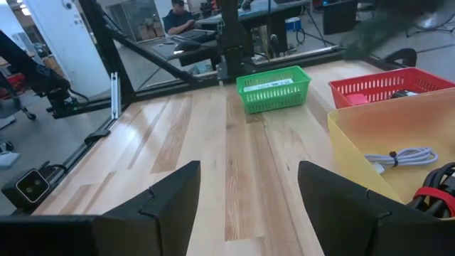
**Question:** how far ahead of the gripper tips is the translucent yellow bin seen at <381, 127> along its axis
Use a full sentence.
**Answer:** Along the tool axis, the translucent yellow bin seen at <381, 127> sits beyond the tool tip by 21.2 cm.

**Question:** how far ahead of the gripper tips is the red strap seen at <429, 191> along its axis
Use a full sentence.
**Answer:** Along the tool axis, the red strap seen at <429, 191> sits beyond the tool tip by 9.2 cm.

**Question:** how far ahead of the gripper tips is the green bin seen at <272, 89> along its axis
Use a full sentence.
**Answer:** Along the tool axis, the green bin seen at <272, 89> sits beyond the tool tip by 37.6 cm.

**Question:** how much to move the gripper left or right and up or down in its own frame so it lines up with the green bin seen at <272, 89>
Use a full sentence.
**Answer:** The sideways and vertical offset from the gripper's axis to the green bin seen at <272, 89> is 7.9 cm to the right and 3.5 cm down.

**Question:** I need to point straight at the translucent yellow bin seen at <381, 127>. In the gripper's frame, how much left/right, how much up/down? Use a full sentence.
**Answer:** To center the translucent yellow bin seen at <381, 127> on the tool axis, the gripper moves 20.8 cm to the right and 5.7 cm down.

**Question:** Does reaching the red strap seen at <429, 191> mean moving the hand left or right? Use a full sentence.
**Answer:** Relative to my fingers, the red strap seen at <429, 191> is on my right.

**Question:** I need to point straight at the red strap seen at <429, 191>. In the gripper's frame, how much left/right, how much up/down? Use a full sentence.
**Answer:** In the gripper's frame, pointing the fingers straight at the red strap seen at <429, 191> calls for a shift of 18.4 cm to the right and 7.9 cm down.

